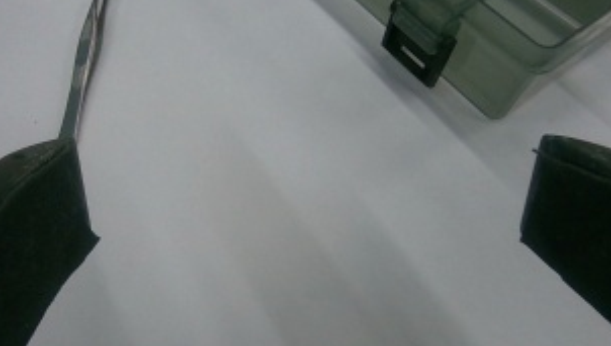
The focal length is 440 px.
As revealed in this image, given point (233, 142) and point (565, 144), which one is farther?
point (233, 142)

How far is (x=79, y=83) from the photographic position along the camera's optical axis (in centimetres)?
17.1

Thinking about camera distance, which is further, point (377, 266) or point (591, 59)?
point (591, 59)

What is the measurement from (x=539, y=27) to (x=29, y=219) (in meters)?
0.19

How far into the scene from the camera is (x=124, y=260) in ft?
0.47

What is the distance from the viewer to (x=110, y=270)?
0.14 metres

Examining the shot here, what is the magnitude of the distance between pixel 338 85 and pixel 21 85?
0.13 metres

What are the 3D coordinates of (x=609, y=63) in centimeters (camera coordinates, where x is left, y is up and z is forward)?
(-11.9, 4.3, 17.9)

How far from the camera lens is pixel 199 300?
13.8cm

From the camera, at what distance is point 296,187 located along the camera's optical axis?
0.15 meters

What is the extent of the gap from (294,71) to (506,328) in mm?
115

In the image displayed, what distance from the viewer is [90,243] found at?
0.09m

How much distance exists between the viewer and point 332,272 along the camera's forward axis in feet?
0.47

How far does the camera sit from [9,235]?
60mm

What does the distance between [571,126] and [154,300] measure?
0.16 meters

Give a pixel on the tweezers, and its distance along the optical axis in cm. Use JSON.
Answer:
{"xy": [85, 59], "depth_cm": 17.6}

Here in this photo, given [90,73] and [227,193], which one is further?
[90,73]

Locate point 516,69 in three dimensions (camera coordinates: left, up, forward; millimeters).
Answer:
(-65, 32, 141)
